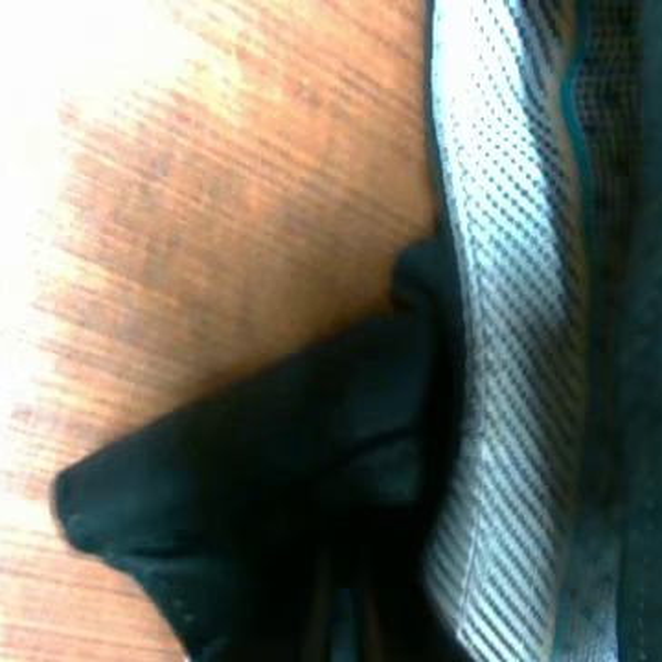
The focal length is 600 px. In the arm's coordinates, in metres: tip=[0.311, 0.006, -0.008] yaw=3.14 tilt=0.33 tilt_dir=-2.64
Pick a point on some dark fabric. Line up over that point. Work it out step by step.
Dark fabric: pixel (252, 504)
Spot straight below the gripper: (344, 543)
Offset right in the picture ≈ -0.014 m
Offset up in the picture ≈ 0.007 m
Picture right, in the arm's axes = (cos(yaw), sin(yaw)) = (cos(3.14), sin(3.14)) = (-1.000, 0.002)
Picture up, in the arm's axes = (-sin(yaw), cos(yaw)) = (-0.002, -1.000)
Move = offset right × picture right + offset up × picture up = -0.014 × (-1.000, 0.002) + 0.007 × (-0.002, -1.000) = (0.014, -0.007) m
Target = tip + move = (0.311, 0.006) + (0.014, -0.007) = (0.325, -0.001) m
Distance to move = √(0.014² + (-0.007)²) = 0.016 m
Lined up to begin with (within 0.02 m)? 0.016 < 0.02, so yes
